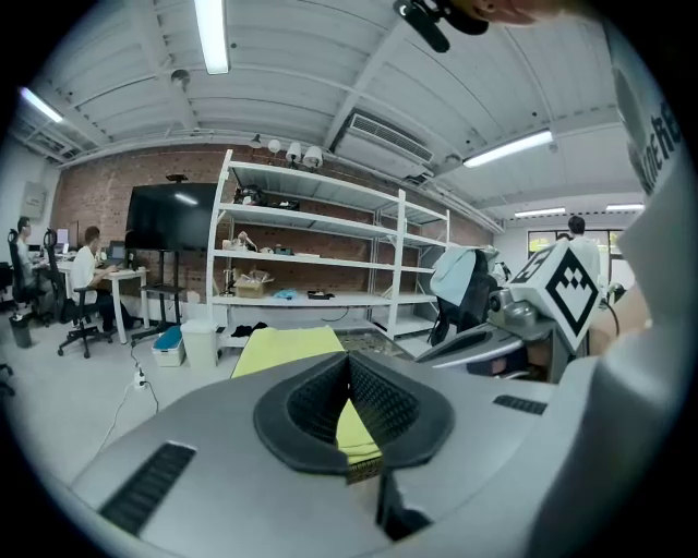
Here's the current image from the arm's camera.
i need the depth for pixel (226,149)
1.57 m
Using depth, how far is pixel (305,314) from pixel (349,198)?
1.64 m
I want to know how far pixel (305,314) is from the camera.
2.14 m
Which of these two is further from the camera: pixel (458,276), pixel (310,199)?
Pixel (310,199)
